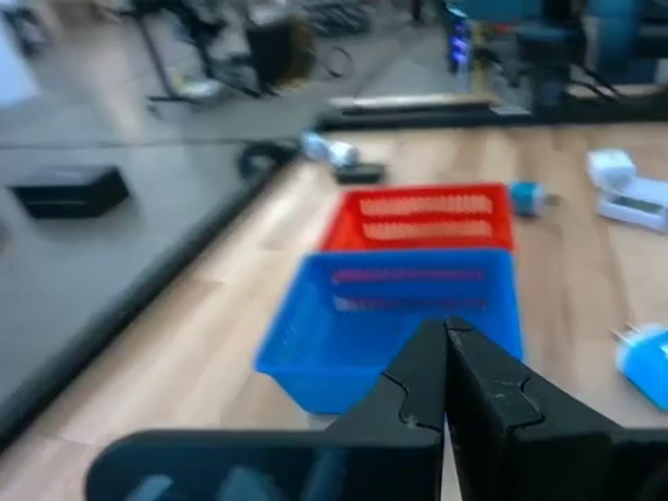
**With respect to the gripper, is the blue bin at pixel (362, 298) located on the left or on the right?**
Looks like left.

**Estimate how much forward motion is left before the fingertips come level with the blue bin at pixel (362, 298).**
0.226 metres or so.

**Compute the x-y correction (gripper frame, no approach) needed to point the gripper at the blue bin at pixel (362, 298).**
It's 0.042 metres to the left and 0.099 metres down in the gripper's frame.

